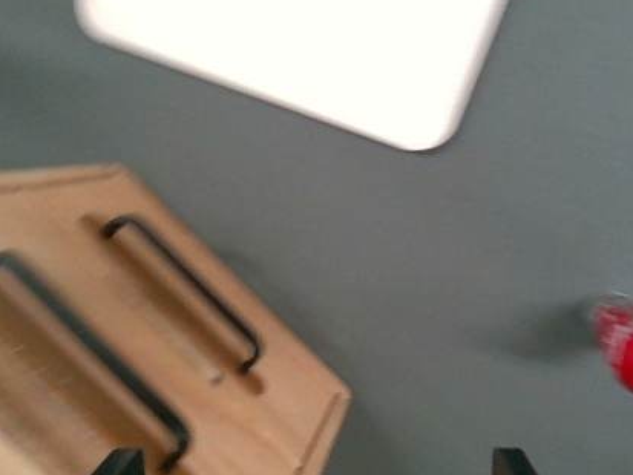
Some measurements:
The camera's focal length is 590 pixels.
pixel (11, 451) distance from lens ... 30.5 centimeters
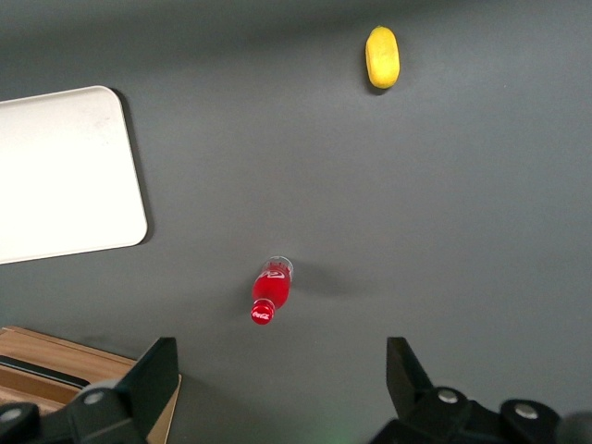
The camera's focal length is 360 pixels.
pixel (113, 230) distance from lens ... 62.9 centimeters
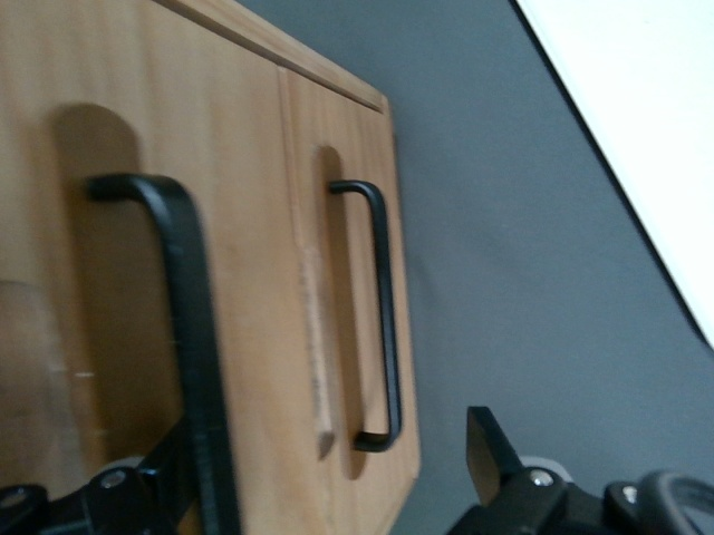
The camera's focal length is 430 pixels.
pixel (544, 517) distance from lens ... 7.8 centimeters
